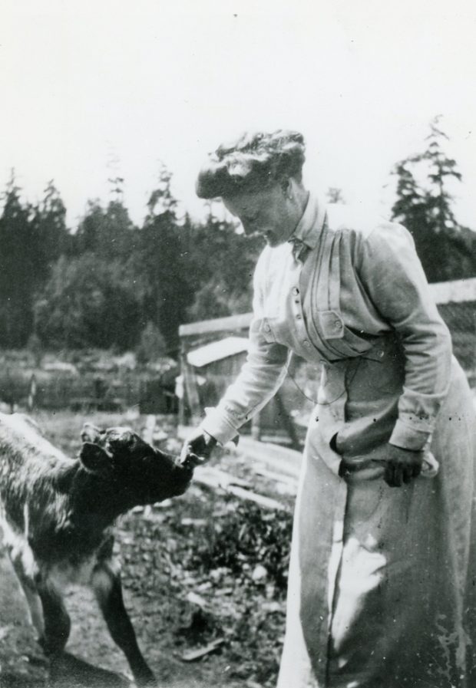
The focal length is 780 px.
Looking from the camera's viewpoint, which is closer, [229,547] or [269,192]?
[269,192]

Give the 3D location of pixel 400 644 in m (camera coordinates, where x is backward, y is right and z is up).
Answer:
(-2.46, 0.51, -0.95)

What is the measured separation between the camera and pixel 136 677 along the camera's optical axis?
3016mm

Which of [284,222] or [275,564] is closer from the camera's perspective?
[284,222]

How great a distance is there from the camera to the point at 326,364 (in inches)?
99.6

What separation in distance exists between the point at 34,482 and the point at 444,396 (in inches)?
67.2

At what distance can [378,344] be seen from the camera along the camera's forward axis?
2.40m

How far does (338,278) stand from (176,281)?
87 cm

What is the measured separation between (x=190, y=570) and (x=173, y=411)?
25.1 inches

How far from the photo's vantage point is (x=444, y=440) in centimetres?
245

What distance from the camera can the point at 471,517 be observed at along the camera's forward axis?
2.54m

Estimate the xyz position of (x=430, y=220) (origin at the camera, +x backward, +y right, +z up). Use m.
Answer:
(-2.93, 0.72, 0.47)

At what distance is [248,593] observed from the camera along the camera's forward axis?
3201mm

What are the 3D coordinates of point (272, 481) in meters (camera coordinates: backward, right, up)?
(-3.37, 0.15, -0.59)

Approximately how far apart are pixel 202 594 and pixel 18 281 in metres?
1.46

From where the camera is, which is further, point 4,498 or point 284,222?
point 4,498

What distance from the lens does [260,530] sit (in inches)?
130

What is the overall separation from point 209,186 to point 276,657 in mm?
1867

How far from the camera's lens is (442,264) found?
2904 millimetres

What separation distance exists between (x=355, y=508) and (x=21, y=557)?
1459 mm

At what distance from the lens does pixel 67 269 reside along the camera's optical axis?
309cm
